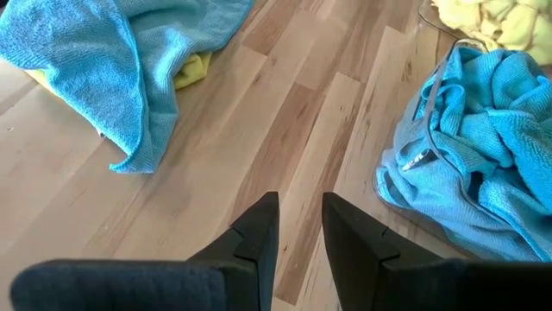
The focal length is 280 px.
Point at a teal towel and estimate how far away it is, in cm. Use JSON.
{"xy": [492, 117], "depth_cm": 22.7}
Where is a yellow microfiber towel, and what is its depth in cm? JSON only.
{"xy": [509, 22], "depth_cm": 41.4}
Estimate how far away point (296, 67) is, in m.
0.355
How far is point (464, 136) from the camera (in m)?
0.243
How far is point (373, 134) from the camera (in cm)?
33.6
